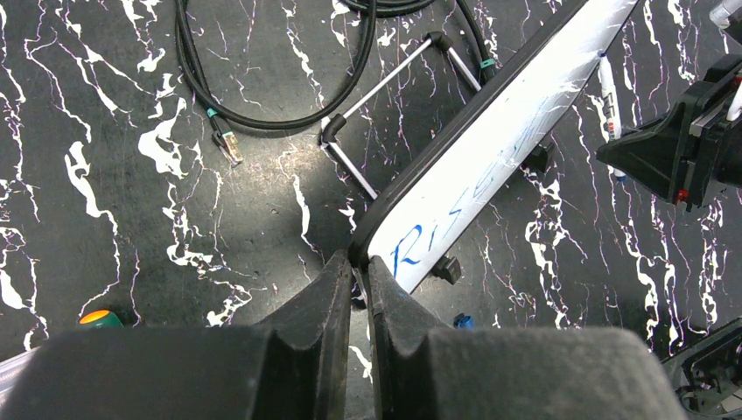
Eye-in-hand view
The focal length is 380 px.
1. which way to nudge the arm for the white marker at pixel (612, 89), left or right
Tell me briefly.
It's right for the white marker at pixel (612, 89).
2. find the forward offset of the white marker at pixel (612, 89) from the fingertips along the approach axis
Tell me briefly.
Something like 29.4 centimeters.
